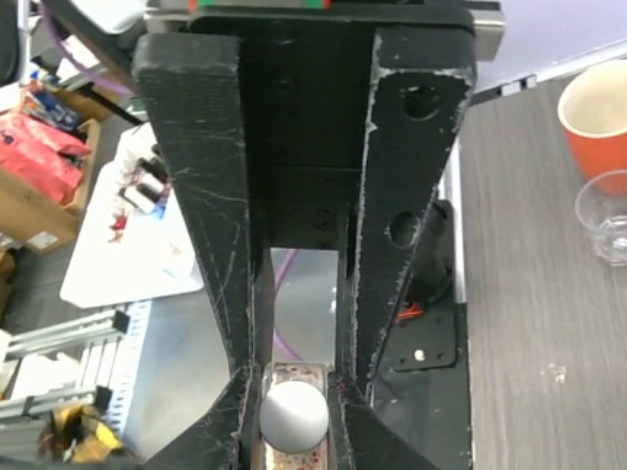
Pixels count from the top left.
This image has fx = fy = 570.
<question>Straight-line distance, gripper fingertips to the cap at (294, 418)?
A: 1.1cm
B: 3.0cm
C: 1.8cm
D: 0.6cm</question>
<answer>B</answer>
